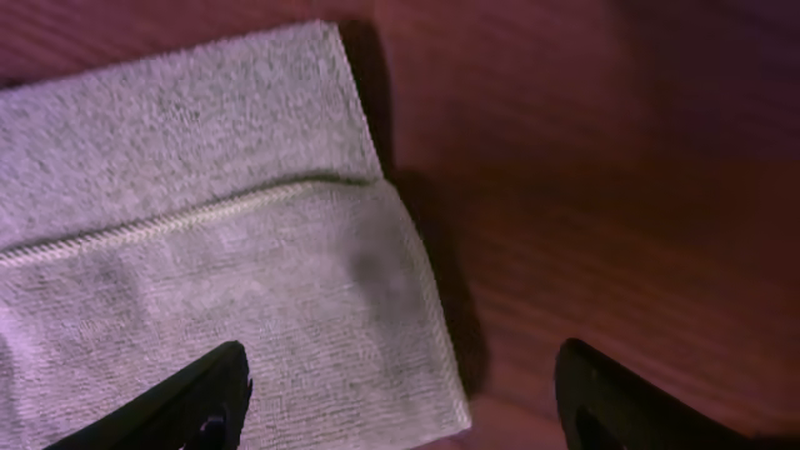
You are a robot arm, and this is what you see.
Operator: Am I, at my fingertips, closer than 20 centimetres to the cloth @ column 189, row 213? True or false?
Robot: True.
